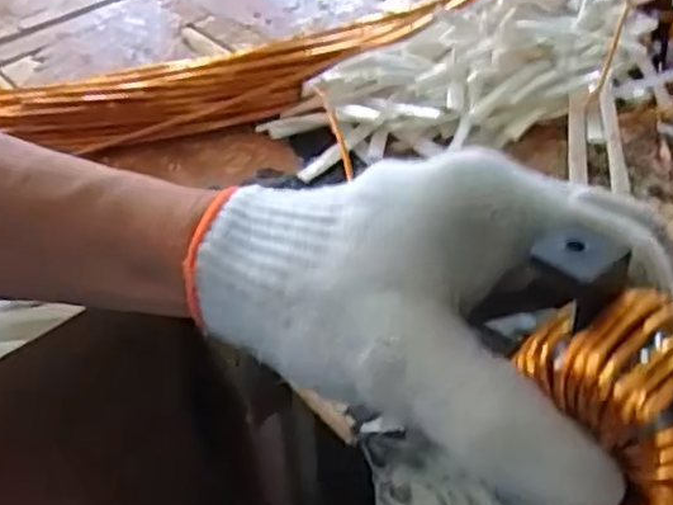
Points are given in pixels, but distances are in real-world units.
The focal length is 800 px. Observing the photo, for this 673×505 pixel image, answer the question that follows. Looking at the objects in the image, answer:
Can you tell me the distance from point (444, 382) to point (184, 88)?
16.53 inches

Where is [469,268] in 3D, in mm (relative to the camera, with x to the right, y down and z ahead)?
(39, 4, 238)

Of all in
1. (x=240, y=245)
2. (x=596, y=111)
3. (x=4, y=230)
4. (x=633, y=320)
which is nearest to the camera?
(x=633, y=320)

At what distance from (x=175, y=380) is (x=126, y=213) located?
869 mm

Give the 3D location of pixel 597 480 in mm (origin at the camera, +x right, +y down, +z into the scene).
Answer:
(65, 57, 213)

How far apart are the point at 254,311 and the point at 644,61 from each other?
47.6 centimetres

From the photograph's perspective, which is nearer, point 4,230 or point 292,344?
point 292,344

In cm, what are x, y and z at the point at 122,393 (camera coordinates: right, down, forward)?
(-29.3, 19.2, 110.9)

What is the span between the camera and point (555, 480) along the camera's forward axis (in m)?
0.215

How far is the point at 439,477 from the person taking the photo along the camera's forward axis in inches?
9.65

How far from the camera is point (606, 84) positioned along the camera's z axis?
557 millimetres

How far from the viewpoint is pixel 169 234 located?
27.0 cm

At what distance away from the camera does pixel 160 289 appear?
28.7 centimetres

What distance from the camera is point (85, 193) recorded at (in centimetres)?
27.8

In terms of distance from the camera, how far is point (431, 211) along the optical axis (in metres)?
0.245

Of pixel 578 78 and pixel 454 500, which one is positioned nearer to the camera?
pixel 454 500

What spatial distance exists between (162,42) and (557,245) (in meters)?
0.561

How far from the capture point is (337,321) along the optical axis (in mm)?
239

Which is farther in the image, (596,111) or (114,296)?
(596,111)

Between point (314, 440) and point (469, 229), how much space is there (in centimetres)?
91.2

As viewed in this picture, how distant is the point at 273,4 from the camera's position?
0.732 meters

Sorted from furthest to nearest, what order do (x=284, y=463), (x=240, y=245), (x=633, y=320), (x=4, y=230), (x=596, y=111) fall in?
(x=284, y=463), (x=596, y=111), (x=4, y=230), (x=240, y=245), (x=633, y=320)

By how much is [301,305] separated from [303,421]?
2.919ft
